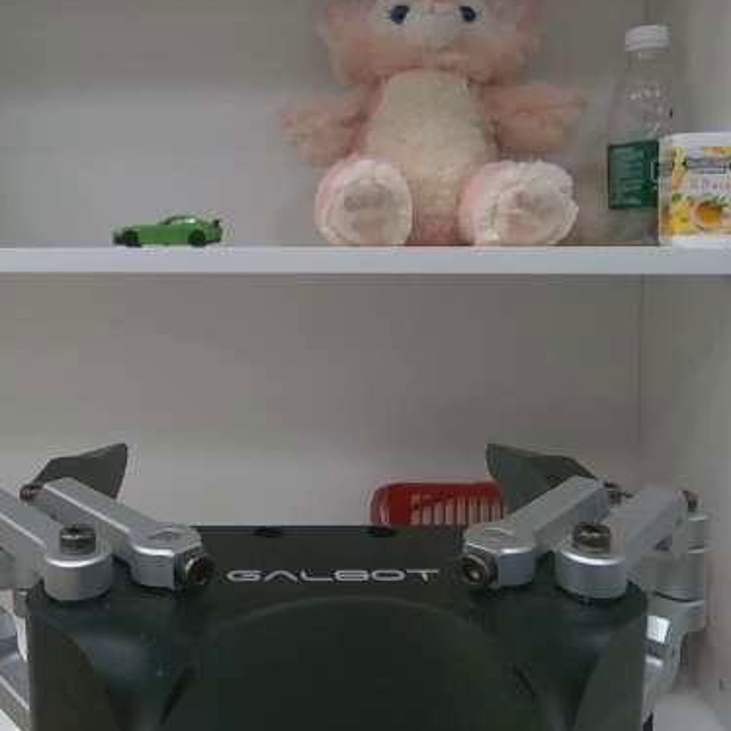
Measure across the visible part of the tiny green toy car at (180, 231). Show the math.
True span ≈ 8.0 cm
Edges: (116, 231), (223, 231)
Span in pixels = 223 - 116 = 107 px
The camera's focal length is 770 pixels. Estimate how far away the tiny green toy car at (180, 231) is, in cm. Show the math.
Depth = focal length · true span / span in pixels = 770 · 8.0 / 107 = 57.6 cm
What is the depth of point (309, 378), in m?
0.780
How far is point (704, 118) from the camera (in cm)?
59.1
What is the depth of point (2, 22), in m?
0.810
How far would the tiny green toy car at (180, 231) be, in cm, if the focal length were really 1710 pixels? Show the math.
Depth = focal length · true span / span in pixels = 1710 · 8.0 / 107 = 127.9 cm
